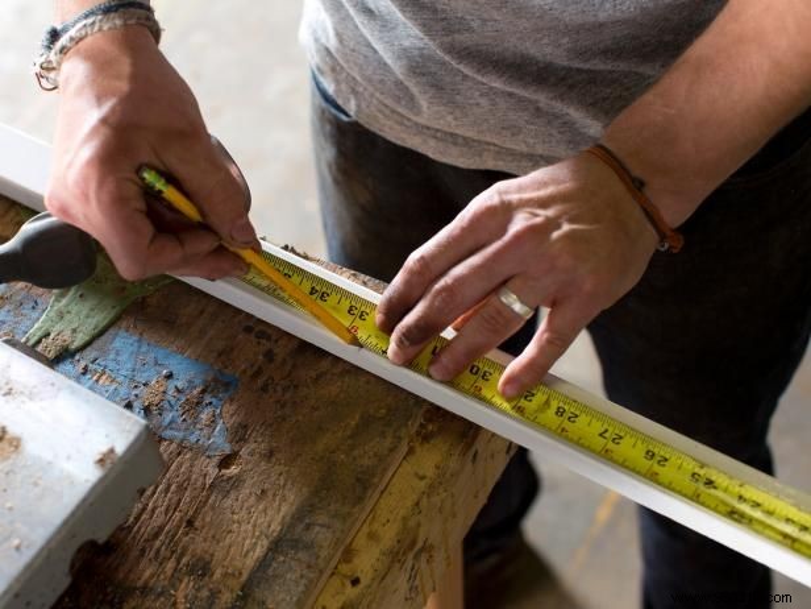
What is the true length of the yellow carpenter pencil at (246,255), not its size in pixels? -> 147 millimeters.
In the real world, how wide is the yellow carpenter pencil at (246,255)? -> 7 millimeters.
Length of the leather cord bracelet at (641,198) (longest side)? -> 72 millimeters.
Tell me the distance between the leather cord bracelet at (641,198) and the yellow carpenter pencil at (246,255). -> 216 millimeters.
